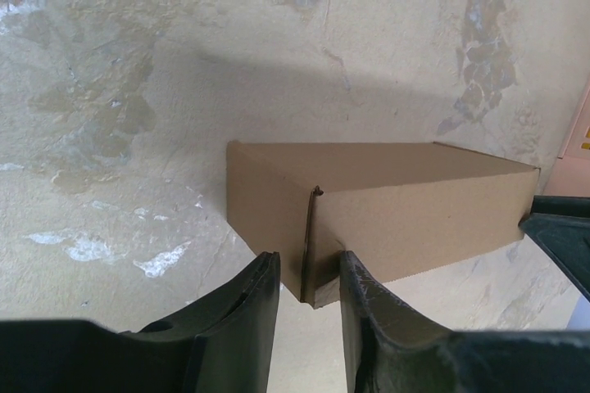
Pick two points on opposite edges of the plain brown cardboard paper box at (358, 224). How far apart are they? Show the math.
Actual size ≈ 18.1 cm
Edges: (231, 224), (517, 226)
Apparent size = √((517 − 231)² + (226 − 224)²) = 286 px
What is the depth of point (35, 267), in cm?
16.7
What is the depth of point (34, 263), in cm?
16.7
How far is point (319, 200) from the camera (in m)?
0.133
